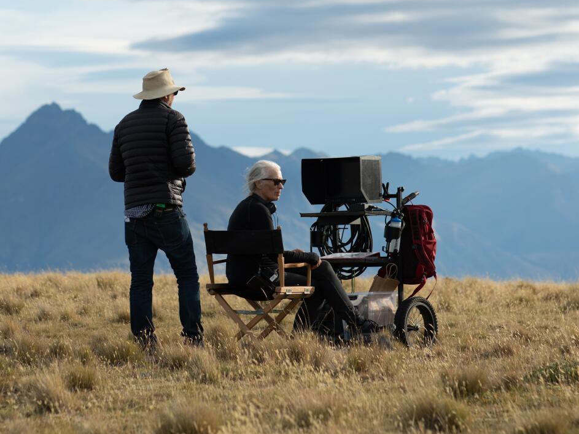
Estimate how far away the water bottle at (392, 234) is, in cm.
1734.4
